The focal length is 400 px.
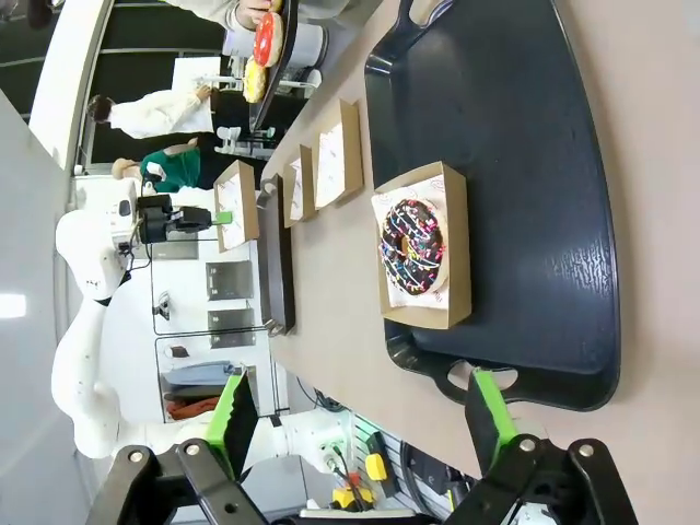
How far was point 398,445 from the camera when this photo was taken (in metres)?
0.75

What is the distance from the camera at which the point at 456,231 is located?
0.33 metres

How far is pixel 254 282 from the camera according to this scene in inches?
169.40

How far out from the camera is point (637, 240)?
0.659ft

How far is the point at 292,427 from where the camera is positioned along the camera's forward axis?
0.98 m

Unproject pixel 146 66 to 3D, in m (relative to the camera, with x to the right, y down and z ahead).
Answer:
(-2.631, -2.579, 4.044)

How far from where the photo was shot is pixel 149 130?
2011 millimetres

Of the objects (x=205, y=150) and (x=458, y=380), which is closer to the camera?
(x=458, y=380)

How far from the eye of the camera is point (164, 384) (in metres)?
3.75

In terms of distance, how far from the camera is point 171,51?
4.17 metres

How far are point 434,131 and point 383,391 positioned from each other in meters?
0.33

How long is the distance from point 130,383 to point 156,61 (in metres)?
3.87

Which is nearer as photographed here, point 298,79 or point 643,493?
point 643,493

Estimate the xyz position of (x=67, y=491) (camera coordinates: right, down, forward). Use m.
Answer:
(-2.724, 2.081, 2.618)

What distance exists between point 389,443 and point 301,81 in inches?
127.31

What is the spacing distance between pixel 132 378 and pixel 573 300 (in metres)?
4.41

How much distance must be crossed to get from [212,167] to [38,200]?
1911mm

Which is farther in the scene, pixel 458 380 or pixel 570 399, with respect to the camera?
pixel 458 380

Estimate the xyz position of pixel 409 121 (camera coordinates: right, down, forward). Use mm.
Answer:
(61, -167, 421)

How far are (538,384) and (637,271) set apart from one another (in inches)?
4.22

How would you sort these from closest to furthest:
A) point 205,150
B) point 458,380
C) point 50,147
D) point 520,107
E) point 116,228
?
point 520,107 < point 458,380 < point 116,228 < point 205,150 < point 50,147

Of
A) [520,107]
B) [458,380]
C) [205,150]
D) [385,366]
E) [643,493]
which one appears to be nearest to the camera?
[643,493]

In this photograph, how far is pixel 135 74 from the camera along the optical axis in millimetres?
3986
